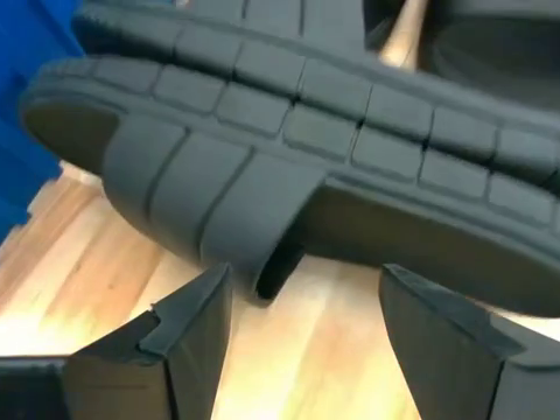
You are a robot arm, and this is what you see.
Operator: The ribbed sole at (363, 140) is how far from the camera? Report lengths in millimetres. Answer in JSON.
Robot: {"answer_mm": 132}
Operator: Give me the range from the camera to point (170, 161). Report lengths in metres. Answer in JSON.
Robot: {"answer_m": 0.133}
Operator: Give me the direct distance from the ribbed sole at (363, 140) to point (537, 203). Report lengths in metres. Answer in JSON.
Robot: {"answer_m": 0.063}
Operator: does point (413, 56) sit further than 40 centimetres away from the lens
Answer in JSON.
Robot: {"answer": false}
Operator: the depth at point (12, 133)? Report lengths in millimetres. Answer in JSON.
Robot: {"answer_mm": 189}
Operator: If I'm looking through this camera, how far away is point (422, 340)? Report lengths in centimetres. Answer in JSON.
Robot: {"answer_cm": 8.2}
